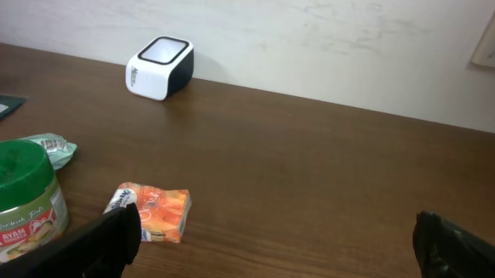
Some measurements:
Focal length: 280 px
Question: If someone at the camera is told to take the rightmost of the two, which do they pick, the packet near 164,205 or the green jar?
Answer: the packet

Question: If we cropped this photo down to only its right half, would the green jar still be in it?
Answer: no

